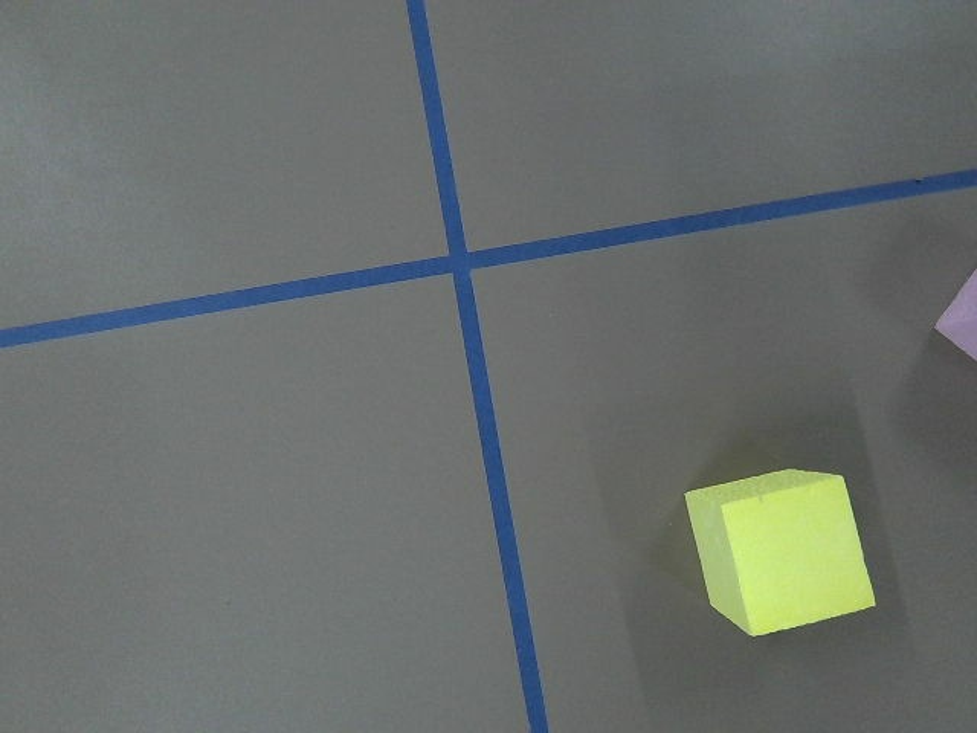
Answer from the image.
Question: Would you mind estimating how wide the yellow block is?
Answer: 3.1 inches

